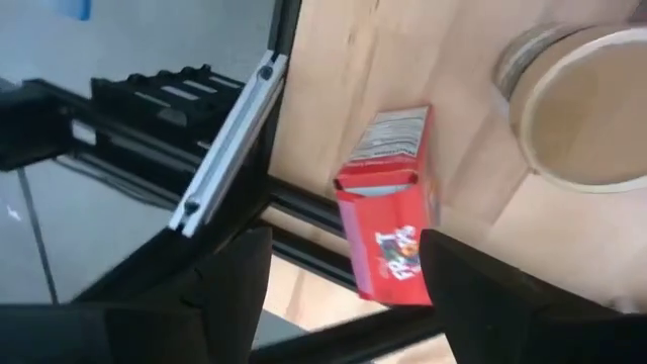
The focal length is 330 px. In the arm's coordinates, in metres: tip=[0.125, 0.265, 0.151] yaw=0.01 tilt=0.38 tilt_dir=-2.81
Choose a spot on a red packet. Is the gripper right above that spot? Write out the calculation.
Red packet: pixel (385, 186)
Going straight down, the gripper lands at: (373, 195)
Offset right in the picture ≈ 0.004 m
Offset up in the picture ≈ 0.004 m
Picture right, in the arm's axes = (cos(yaw), sin(yaw)) = (cos(0.01), sin(0.01)) = (1.000, 0.010)
Picture up, in the arm's axes = (-sin(yaw), cos(yaw)) = (-0.010, 1.000)
Move = offset right × picture right + offset up × picture up = 0.004 × (1.000, 0.010) + 0.004 × (-0.010, 1.000) = (0.004, 0.004) m
Target = tip + move = (0.125, 0.265) + (0.004, 0.004) = (0.129, 0.269) m
Distance to move = √(0.004² + 0.004²) = 0.006 m
Lined up (within 0.02 m)? 0.006 < 0.02, so yes
